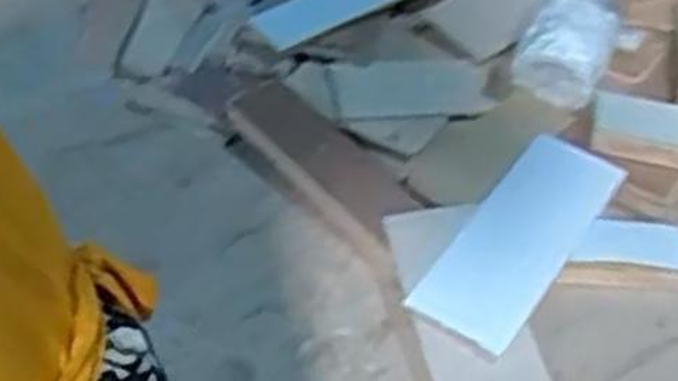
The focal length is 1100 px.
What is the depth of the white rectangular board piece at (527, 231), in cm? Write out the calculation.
Edges: (578, 147), (450, 331)
Real size: about 13.8 cm
Apparent size = sqrt((578 - 450)^2 + (331 - 147)^2) = 224 px
Distance from the camera = focal length * real size / apparent size = 1100 * 13.8 / 224 = 67.8 cm
